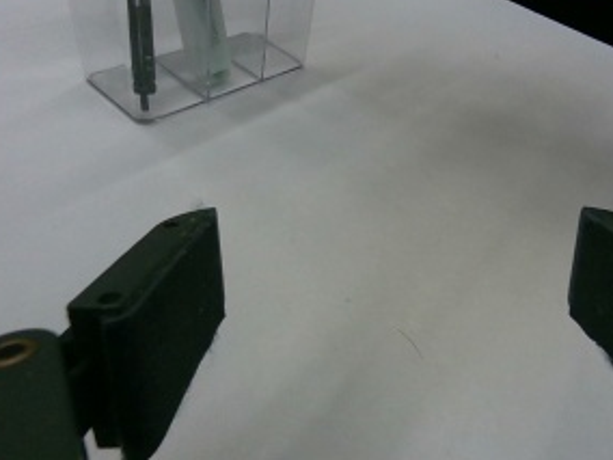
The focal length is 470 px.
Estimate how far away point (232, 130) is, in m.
0.258
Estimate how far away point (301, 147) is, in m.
0.259
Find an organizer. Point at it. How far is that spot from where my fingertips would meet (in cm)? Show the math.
Where the fingertips would meet: pixel (400, 232), depth ≈ 11.4 cm
Organizer: pixel (193, 9), depth ≈ 22.7 cm
Ahead = object depth - fingertip depth = 22.7 - 11.4 = 11.3 cm
Right of the fingertips ≈ -9.1 cm
Down from the fingertips ≈ -10.1 cm
Straight-line distance = √(ahead² + right² + down²) = √(11.3² + (-9.1)² + (-10.1)²) = 17.7 cm
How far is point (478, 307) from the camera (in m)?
0.204
